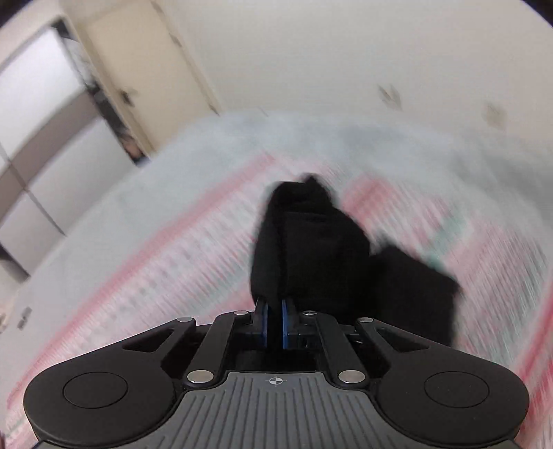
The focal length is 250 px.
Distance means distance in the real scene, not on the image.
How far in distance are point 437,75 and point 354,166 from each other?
2.741 feet

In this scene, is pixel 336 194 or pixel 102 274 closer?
pixel 336 194

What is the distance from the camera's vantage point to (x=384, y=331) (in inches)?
3.06

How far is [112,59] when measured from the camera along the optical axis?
1.56 meters

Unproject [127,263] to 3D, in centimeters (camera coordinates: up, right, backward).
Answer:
(-5.7, -31.8, -48.4)

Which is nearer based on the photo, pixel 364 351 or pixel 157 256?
pixel 364 351

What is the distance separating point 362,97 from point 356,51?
0.847 ft

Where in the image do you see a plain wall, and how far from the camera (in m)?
(346, 52), 0.997 m

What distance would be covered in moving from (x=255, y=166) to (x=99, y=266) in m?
0.46

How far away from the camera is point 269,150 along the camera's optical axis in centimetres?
57.2

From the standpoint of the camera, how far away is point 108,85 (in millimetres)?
1468

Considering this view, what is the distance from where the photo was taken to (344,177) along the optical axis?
0.39m

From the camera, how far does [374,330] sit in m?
0.08

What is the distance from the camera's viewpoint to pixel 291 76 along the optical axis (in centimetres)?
140.2

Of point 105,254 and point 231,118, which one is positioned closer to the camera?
point 105,254

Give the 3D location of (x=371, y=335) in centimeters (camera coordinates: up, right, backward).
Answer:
(-3.2, 3.0, -7.4)

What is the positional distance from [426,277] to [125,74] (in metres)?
2.63

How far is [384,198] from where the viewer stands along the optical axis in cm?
32.3
